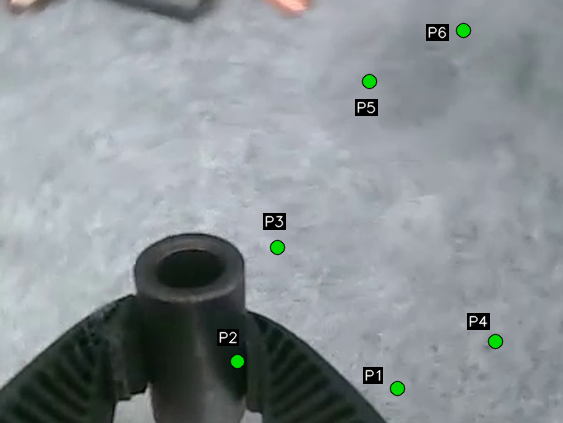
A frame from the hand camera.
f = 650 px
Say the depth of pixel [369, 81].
Roughly 23 cm.

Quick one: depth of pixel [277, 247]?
Roughly 24 cm.

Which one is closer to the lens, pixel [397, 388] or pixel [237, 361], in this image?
Pixel [237, 361].

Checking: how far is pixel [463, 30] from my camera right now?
Roughly 23 cm.

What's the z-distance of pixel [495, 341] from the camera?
Roughly 26 cm.

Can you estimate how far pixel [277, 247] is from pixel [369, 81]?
Roughly 7 cm.

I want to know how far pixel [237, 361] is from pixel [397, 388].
Roughly 16 cm.

